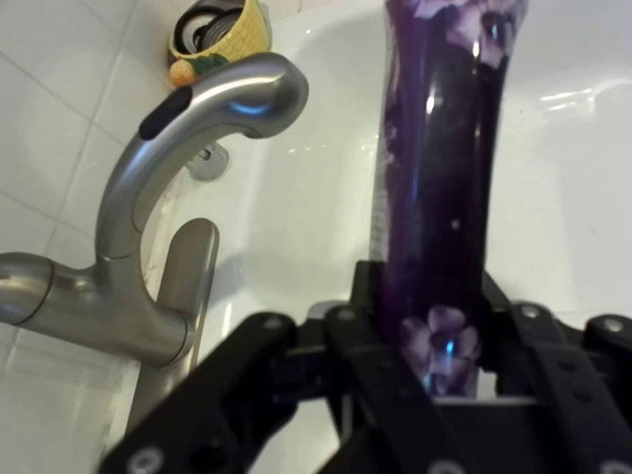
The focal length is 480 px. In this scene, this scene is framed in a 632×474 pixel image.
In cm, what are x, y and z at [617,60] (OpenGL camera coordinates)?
(35.7, 20.8, -56.2)

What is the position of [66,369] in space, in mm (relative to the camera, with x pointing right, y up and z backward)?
(-226, -120, -446)

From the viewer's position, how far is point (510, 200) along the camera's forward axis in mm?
611

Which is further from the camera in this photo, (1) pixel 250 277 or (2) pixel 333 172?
(2) pixel 333 172

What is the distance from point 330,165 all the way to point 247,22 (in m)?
0.209

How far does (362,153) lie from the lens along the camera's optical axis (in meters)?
0.729

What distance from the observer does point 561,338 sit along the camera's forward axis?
113 millimetres

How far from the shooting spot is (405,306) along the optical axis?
0.456 ft

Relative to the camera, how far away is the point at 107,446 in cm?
46.6

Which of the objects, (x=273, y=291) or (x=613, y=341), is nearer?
(x=613, y=341)

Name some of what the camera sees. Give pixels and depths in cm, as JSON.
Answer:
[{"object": "faucet", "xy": [125, 296], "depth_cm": 38.8}, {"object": "yellow pot", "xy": [246, 39], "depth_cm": 59.7}]

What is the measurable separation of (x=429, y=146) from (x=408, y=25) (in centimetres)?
3.5

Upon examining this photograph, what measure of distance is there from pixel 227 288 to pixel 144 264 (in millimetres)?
122

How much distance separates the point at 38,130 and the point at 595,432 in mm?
508

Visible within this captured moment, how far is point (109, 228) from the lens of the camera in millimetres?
331

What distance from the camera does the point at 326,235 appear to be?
2.118ft

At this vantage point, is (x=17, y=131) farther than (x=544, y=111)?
No

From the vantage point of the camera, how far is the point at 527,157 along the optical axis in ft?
2.028
